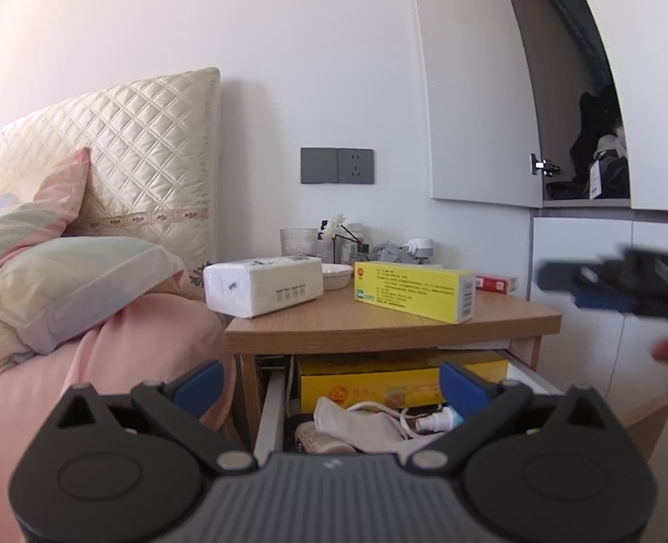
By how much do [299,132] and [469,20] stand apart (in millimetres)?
621

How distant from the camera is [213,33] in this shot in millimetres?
658

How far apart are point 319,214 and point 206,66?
489 millimetres

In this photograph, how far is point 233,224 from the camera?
0.739 metres

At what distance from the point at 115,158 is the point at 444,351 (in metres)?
0.707

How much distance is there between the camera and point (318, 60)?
70.4 centimetres

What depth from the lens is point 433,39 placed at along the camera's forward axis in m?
0.698

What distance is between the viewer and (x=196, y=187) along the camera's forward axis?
1.979ft

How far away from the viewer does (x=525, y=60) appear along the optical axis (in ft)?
2.373

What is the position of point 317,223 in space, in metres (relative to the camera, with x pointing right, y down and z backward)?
(-0.037, -0.112, -0.763)

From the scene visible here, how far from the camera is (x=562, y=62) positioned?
0.727 metres

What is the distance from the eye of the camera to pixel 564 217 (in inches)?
28.31

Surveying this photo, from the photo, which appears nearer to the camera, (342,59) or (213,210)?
(213,210)

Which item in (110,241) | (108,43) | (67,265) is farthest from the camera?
(108,43)

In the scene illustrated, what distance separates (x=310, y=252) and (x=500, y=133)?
1.959 feet

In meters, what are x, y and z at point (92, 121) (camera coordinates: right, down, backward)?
(-0.541, -0.343, -0.541)

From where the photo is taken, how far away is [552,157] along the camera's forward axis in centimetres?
77.4

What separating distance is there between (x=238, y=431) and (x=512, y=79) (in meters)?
1.086

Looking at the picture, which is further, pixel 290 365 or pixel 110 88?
pixel 110 88

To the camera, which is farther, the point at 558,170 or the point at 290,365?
the point at 558,170

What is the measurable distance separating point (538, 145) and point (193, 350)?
0.970 m

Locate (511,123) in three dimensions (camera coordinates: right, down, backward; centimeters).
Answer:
(48.3, -41.1, -74.9)

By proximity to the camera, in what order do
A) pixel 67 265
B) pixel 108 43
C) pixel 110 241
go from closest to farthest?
1. pixel 67 265
2. pixel 110 241
3. pixel 108 43
